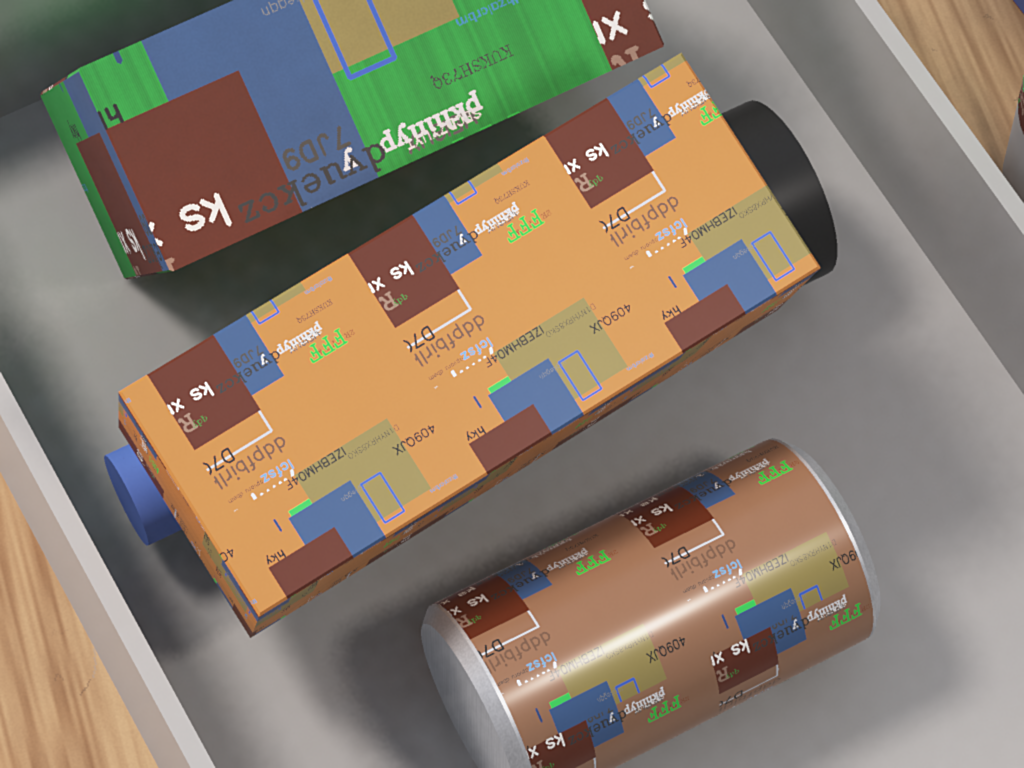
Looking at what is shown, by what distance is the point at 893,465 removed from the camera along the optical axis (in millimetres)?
1083

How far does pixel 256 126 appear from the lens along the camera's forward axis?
1.033 m

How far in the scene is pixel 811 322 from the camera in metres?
1.108

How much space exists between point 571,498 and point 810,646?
4.14 inches

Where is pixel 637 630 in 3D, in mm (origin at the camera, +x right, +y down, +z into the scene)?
(36, 70, 986)

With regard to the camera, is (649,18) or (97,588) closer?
(97,588)

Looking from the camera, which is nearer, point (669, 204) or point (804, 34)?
point (669, 204)

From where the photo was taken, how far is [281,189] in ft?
3.395

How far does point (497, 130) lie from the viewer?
1142 mm

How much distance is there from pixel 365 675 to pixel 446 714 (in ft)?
0.091

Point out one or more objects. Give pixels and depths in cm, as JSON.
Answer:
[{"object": "box", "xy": [309, 105], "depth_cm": 103.7}]

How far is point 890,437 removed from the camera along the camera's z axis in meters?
1.088

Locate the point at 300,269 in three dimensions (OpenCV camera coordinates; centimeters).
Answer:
(-6.8, -3.7, 111.7)

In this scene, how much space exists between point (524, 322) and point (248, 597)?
10.9 cm

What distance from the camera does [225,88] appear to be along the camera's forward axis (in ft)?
3.380

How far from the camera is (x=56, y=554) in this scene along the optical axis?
103.7 cm

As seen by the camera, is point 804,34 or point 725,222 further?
point 804,34

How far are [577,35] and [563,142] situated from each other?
3.37 inches
